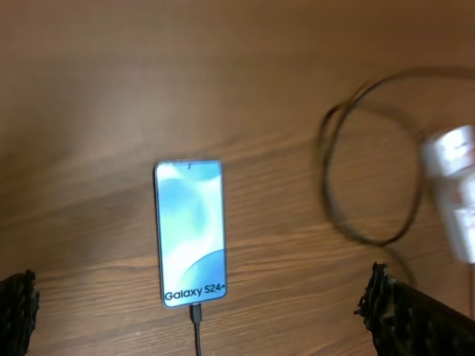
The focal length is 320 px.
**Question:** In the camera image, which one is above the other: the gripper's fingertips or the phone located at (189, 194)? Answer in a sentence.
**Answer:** In the camera image, the phone located at (189, 194) is above the gripper's fingertips.

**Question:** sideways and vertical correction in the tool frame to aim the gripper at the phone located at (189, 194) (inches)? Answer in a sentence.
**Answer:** The sideways and vertical offset from the gripper's axis to the phone located at (189, 194) is 0.1 inches to the left and 3.8 inches down.

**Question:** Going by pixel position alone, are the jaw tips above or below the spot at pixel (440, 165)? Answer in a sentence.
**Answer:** The jaw tips appear below the spot at pixel (440, 165) in the picture.

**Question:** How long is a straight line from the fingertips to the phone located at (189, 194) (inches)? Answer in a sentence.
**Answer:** The gap from the gripper tips to the phone located at (189, 194) is around 9.9 inches.

